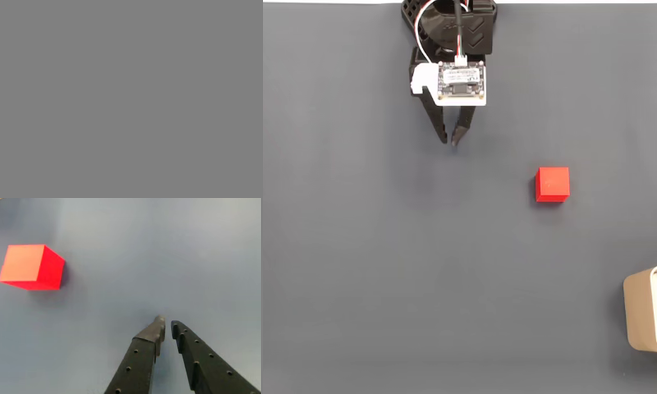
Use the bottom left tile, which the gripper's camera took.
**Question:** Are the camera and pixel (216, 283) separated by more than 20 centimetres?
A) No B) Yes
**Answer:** A)

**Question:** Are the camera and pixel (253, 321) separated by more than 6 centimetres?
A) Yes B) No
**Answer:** A)

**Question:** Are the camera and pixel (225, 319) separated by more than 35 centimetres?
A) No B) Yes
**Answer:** A)

